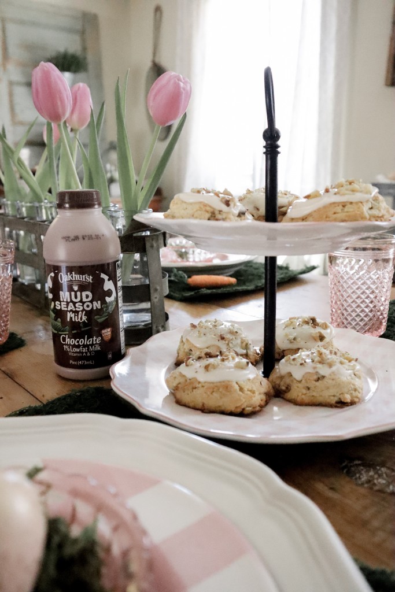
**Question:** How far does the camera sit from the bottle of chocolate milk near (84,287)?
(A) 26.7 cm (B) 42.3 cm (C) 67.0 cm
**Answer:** C

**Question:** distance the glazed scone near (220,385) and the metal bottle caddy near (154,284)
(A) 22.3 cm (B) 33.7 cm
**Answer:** A

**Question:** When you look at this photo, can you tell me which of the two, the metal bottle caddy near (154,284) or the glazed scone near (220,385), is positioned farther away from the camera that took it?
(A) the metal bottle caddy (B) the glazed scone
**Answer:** A

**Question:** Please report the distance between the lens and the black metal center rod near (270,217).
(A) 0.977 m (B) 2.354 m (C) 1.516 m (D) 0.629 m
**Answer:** D

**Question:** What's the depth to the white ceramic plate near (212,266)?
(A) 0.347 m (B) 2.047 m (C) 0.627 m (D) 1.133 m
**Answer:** D

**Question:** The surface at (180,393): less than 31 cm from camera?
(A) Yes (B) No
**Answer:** B

